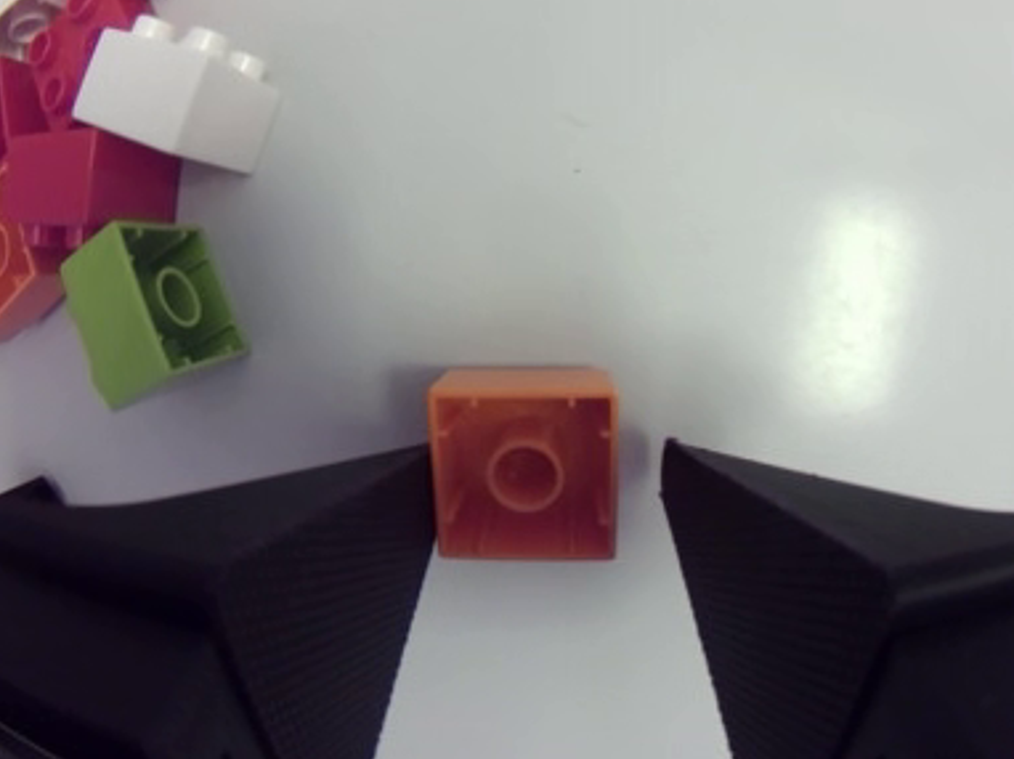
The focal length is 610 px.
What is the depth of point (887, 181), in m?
0.117
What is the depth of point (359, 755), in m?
0.075
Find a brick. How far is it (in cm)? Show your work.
Pixel: (518, 420)
Opposite edges: (434, 464), (614, 464)
Apparent size = 614 - 434 = 180 px
Actual size ≈ 3.5 cm
Depth = focal length × actual size / apparent size = 610 × 3.5 / 180 = 11.9 cm
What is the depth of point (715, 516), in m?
0.092
